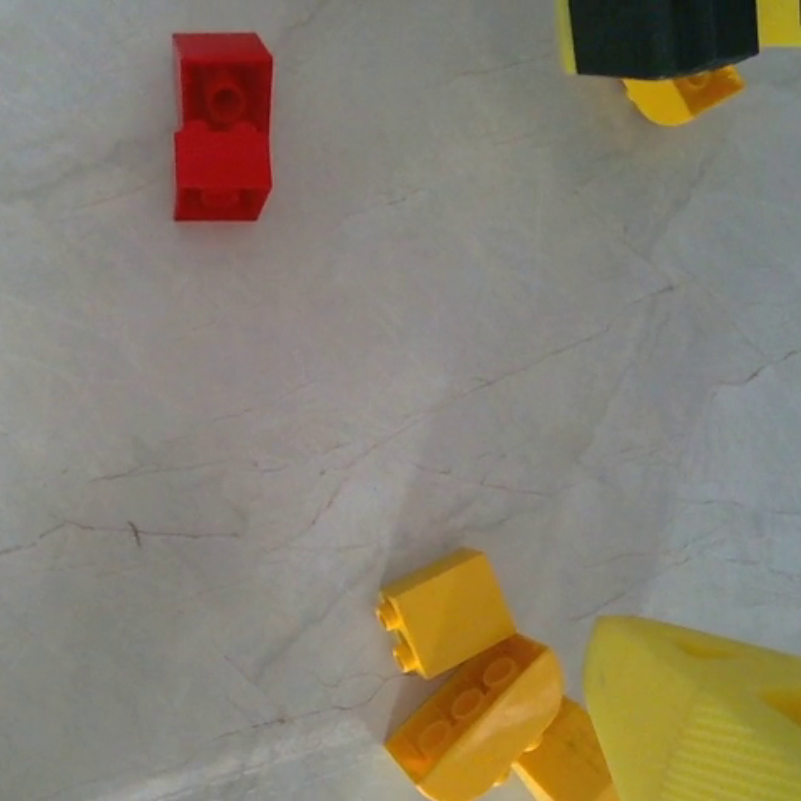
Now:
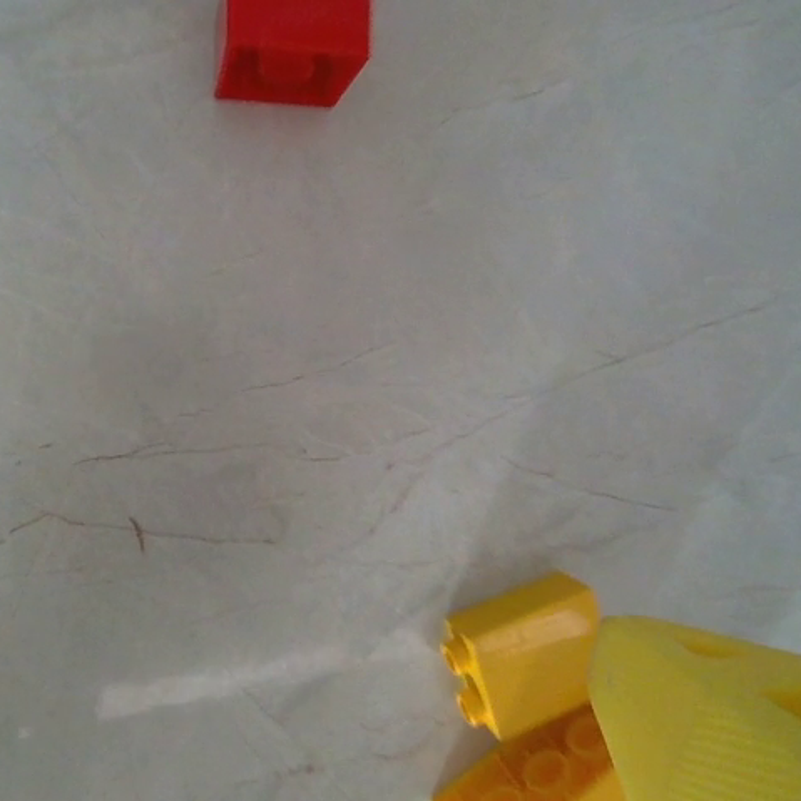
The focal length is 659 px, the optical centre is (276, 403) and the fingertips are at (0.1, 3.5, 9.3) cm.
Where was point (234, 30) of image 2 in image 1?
[182, 178]
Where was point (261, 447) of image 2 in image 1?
[224, 463]
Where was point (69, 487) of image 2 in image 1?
[82, 500]
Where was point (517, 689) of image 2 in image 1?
[436, 637]
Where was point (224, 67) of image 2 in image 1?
[178, 201]
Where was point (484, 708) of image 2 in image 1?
[413, 656]
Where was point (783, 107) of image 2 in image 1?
[586, 197]
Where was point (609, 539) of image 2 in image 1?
[501, 521]
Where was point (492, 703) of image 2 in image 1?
[418, 651]
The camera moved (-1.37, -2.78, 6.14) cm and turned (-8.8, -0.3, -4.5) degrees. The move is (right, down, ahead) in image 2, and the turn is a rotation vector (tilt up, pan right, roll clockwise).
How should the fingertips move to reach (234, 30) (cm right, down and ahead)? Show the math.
Same point in image 1: (182, 178)
Lens distortion: small
Corrected for the turn = (182, 178) rotated by (8.8, 0.3, 4.5) degrees = (202, 51)
Disparity in x = 202 - 234 = -32 px
Pixels from centre = 202 - 276 = -74 px
Depth = (focal length * move right - pixels from centre * move ahead) / disparity = (659 * (-1.37) - (-74) * 6.14) / (-32) = (-902.83 - (-454.36)) / (-32) = -448.47 / (-32) = 14.0 cm
Right of the camera = (x - centre x) * depth / focal length = (234 - 276) * 14.0 / 659 = -0.9 cm
Down from the camera = (y - centre y) * depth / focal length = (30 - 403) * 14.0 / 659 = -7.9 cm
Offset = (right, down, depth) - fingertips = (-0.9, -7.9, 14.0) - (0.1, 3.5, 9.3) = (-1.0, -11.4, 4.7) cm
Between the fingers? no
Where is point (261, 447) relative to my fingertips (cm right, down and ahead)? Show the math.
Same point in image 1: (224, 463)
Lens distortion: small
Corrected for the turn = (224, 463) rotated by (8.8, 0.3, 4.5) degrees = (227, 358)
Disparity in y = 358 - 447 = -89 px
Pixels from centre = 358 - 403 = -45 px
Depth = (focal length * move down - pixels from centre * move ahead) / disparity = (659 * (-2.78) - (-45) * 6.14) / (-89) = (-1832.02 - (-276.3)) / (-89) = -1555.72 / (-89) = 17.5 cm
Right of the camera = (x - centre x) * depth / focal length = (261 - 276) * 17.5 / 659 = -0.4 cm
Down from the camera = (y - centre y) * depth / focal length = (447 - 403) * 17.5 / 659 = 1.2 cm
Offset = (right, down, depth) - fingertips = (-0.4, 1.2, 17.5) - (0.1, 3.5, 9.3) = (-0.5, -2.3, 8.2) cm
Between the fingers? no
